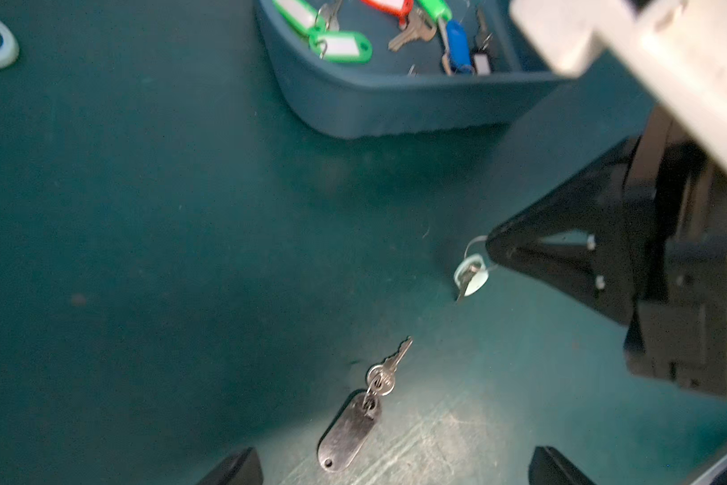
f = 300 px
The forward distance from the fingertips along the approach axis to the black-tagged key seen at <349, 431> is 6cm.
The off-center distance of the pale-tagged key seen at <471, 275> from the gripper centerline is 5cm right.
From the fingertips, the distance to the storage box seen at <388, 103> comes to 16cm.
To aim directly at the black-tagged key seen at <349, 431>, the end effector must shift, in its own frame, down.
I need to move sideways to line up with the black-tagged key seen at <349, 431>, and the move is 3cm left.
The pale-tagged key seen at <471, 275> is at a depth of 21cm.
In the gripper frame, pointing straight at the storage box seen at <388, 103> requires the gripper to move up.
